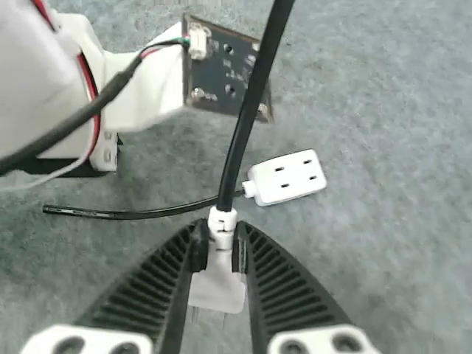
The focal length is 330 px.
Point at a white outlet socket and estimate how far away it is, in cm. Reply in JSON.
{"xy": [287, 178], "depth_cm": 22.9}
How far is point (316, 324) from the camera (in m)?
0.081
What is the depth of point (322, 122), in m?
0.263
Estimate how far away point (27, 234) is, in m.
0.205
